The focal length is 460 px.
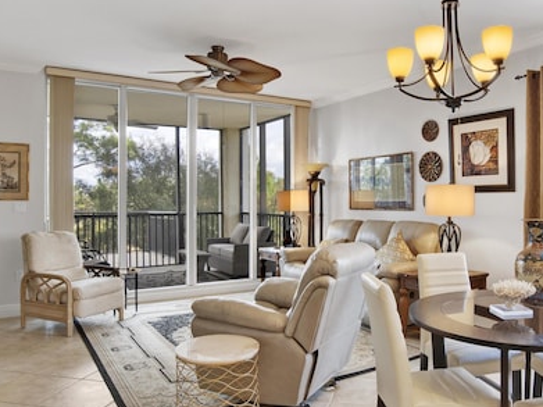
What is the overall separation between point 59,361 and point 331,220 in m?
3.90

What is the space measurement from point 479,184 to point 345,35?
6.40ft

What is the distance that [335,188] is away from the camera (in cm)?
656

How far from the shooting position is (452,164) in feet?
15.2

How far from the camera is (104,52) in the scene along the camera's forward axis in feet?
15.6

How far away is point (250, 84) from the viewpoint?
13.5 ft

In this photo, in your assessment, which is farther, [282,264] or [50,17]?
[282,264]

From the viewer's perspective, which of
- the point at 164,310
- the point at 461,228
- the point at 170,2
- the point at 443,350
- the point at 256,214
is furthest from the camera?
the point at 256,214

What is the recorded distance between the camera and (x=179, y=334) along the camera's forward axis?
14.6 feet

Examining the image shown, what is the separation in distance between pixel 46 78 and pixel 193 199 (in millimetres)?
2125

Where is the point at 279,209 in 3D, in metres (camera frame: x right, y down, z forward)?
(0.14, 0.08, 6.31)

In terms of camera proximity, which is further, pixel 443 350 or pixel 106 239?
pixel 106 239

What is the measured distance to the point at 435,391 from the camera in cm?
189

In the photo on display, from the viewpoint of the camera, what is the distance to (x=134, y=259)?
6.04 metres

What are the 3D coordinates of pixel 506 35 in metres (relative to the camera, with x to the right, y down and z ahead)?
(1.11, -0.80, 2.05)

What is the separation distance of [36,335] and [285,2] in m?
3.74

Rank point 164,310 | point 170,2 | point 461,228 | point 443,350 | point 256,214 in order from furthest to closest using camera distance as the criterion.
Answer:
point 256,214
point 164,310
point 461,228
point 170,2
point 443,350

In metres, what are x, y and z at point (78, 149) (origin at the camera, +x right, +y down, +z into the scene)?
(-2.22, -0.64, 5.71)

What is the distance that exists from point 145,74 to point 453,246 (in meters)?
3.98

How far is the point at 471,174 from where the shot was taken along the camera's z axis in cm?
443

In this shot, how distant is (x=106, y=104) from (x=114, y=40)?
1575 millimetres

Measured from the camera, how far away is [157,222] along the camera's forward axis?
6.13 metres

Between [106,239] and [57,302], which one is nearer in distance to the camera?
[57,302]
